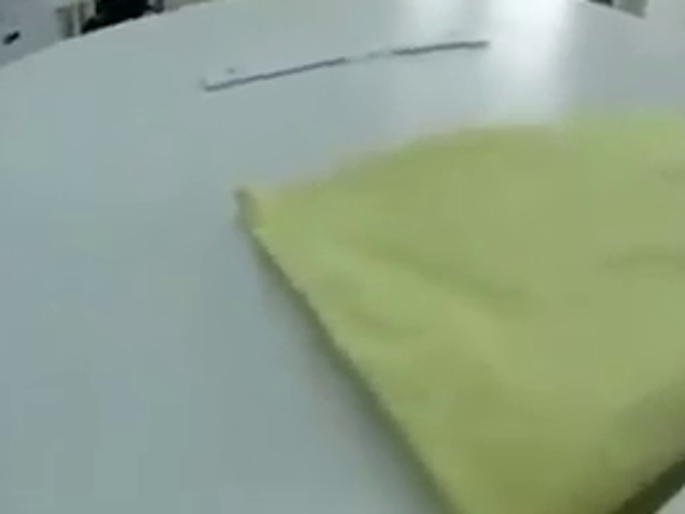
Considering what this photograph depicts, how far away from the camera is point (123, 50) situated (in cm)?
67.5

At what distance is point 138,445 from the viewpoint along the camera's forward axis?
16.3 centimetres

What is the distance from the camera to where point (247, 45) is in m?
0.582

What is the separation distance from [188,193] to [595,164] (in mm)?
227

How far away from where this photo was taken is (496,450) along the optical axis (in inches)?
5.54

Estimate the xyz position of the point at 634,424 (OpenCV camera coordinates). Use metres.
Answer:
(0.085, 0.050, 0.140)

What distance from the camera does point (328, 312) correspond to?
0.638 ft

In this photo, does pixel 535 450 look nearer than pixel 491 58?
Yes

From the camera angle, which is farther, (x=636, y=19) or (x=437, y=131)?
(x=636, y=19)

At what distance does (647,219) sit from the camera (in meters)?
0.233

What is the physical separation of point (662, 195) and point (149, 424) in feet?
0.854

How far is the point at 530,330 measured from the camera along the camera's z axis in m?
0.178

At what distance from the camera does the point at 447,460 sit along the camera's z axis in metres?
0.141

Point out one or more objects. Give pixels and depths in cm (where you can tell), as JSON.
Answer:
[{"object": "cloth", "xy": [616, 281], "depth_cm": 19.8}, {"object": "white table", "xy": [22, 388]}]

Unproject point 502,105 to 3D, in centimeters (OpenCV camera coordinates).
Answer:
(11.0, -11.2, 37.6)

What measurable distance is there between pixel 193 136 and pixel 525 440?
1.000ft

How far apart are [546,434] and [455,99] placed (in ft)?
0.987
